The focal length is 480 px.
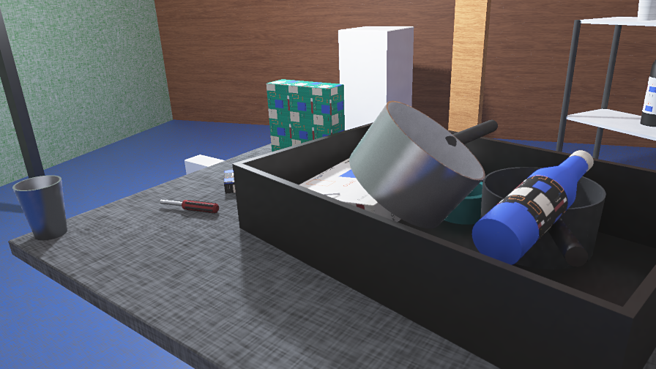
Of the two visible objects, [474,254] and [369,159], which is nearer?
[474,254]

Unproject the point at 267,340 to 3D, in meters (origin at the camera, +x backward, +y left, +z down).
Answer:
(-0.573, 0.072, 0.184)

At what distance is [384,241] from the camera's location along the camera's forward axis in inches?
23.30

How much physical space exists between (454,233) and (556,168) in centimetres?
23.0

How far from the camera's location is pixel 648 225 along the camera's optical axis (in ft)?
2.393

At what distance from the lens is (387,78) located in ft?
8.971

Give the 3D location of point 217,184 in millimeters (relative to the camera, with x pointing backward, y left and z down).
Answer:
(-1059, 243, -1)

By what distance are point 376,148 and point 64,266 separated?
51.7cm

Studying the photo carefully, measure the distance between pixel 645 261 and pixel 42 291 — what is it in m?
2.068

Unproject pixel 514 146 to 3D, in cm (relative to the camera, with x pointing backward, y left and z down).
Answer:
(-85.1, -32.8, -6.8)

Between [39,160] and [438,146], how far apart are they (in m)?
2.486

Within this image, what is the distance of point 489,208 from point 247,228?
1.309ft

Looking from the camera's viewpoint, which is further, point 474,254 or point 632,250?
point 632,250

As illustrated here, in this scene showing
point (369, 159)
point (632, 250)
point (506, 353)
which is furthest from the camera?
point (632, 250)

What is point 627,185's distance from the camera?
2.411 feet

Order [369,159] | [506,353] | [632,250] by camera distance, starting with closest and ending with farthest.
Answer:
[506,353] → [369,159] → [632,250]

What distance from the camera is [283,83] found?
1.086 metres

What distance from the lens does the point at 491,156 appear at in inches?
35.00

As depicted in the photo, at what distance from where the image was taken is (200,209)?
0.913 m

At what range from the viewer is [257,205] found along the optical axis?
31.04 inches

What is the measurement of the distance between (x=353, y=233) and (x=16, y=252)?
2.000 ft

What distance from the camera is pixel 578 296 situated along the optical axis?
0.431m

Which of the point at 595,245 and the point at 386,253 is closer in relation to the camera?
the point at 386,253
